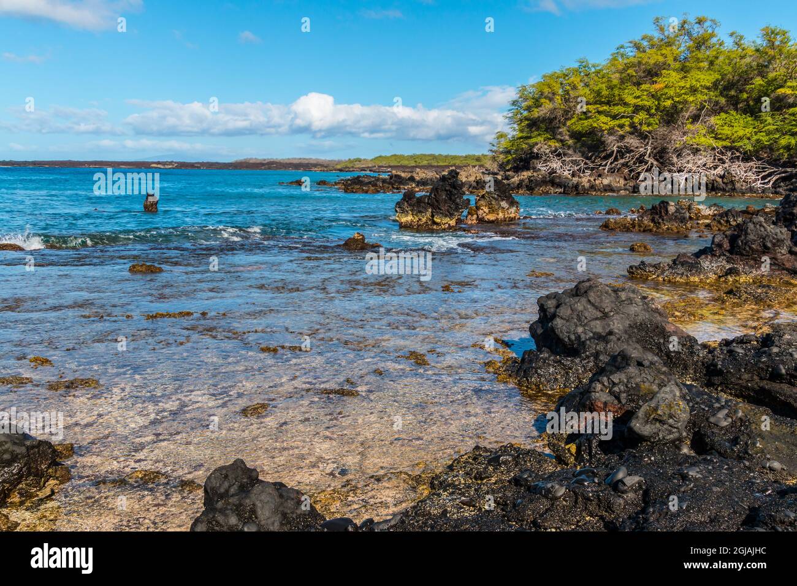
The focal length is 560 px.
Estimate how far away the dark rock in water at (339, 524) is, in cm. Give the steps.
Edges: (320, 526), (357, 524)
Physical size ≈ 28.5 cm
Size in pixels = √((357 − 320)² + (526 − 524)²) = 37 px
Distance from the camera = focal length × physical size ÷ size in pixels = 560 × 28.5 ÷ 37 = 431.4 cm
